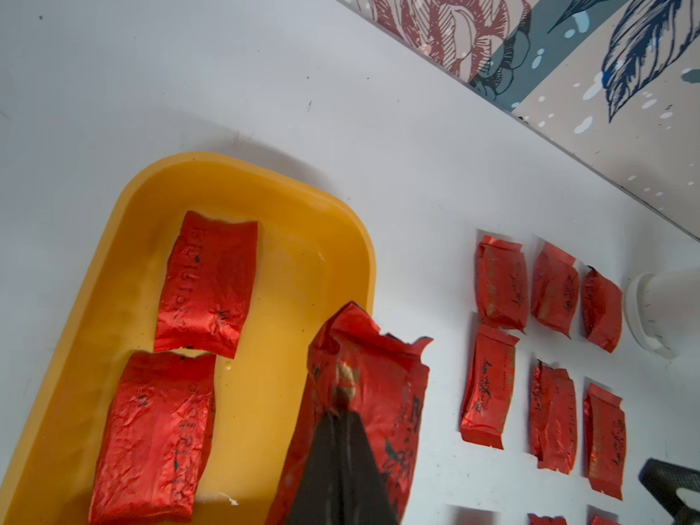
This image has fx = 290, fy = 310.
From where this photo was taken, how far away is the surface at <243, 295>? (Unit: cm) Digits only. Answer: 21.6
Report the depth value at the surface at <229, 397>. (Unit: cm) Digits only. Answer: 21.7
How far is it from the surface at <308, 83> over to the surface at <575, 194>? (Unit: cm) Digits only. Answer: 42.6
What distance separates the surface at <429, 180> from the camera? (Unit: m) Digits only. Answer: 0.346
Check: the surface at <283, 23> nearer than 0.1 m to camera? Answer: No
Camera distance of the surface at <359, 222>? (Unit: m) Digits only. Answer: 0.220
